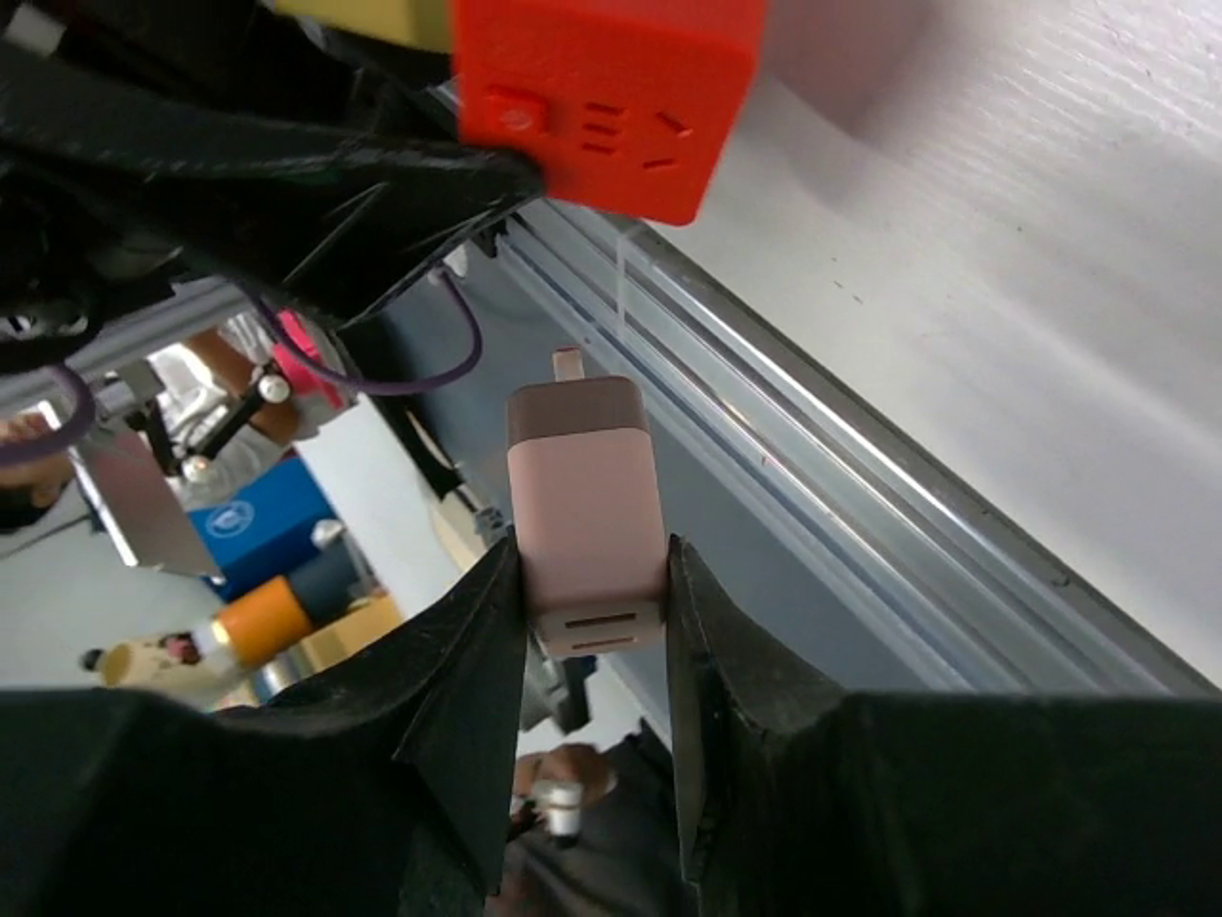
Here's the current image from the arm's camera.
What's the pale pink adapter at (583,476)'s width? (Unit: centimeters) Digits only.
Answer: 2.6
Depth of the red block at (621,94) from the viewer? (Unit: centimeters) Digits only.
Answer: 15.1
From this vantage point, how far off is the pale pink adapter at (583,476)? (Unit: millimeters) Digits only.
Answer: 133
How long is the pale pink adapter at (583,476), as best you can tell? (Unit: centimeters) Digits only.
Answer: 6.4
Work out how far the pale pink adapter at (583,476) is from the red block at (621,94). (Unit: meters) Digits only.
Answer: 0.079
